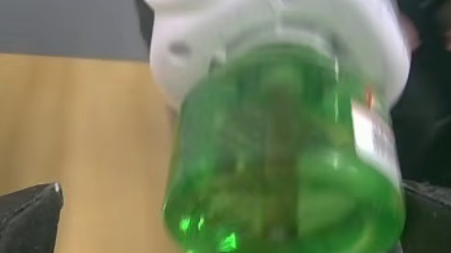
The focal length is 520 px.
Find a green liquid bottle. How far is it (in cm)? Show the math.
Pixel: (283, 184)
Endpoints: (169, 174), (394, 149)
Apparent span = sqrt((394 - 169)^2 + (174 - 149)^2) = 226 px
Physical span: about 4.1 cm
Distance = focal length * physical span / apparent span = 520 * 4.1 / 226 = 9.4 cm
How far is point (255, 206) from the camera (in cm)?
9.1
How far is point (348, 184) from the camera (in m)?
0.09
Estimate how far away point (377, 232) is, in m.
0.09
